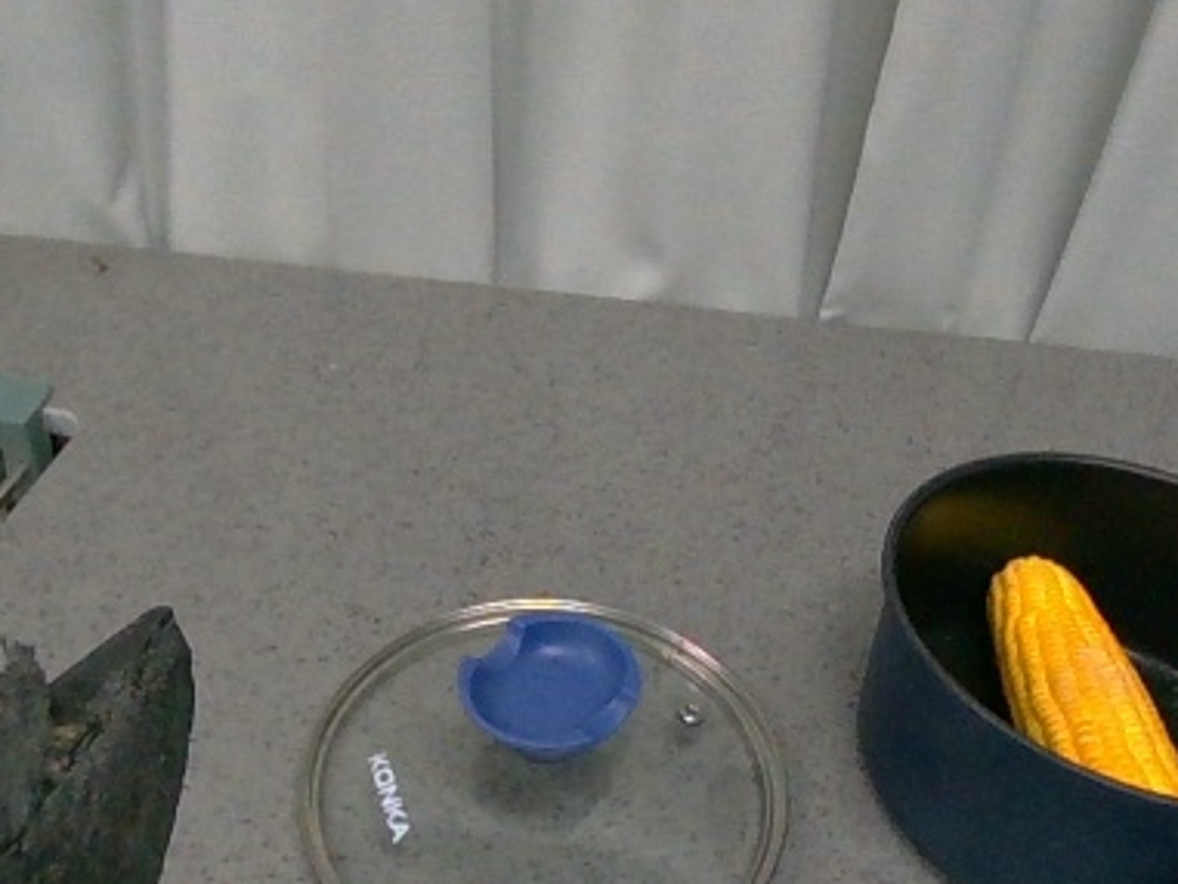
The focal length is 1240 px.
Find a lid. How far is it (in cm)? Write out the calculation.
Pixel: (567, 860)
Opposite edges: (304, 802), (783, 802)
Apparent span = 783 - 304 = 479 px
True span ≈ 16.7 cm
Depth = focal length * true span / apparent span = 1240 * 16.7 / 479 = 43.2 cm
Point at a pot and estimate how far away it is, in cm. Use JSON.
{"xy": [1102, 867], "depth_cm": 36.6}
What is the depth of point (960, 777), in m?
0.389
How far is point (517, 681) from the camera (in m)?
0.418
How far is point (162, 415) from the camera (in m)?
0.622
